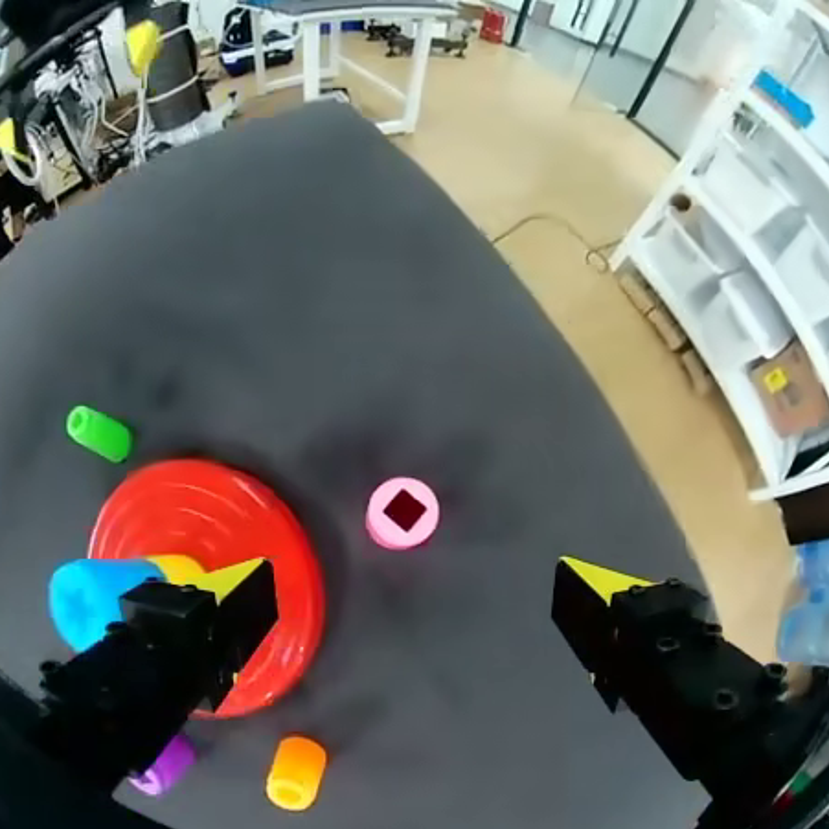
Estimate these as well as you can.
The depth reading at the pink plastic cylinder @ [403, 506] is 19.3 centimetres.
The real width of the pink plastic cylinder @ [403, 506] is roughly 3.6 centimetres.
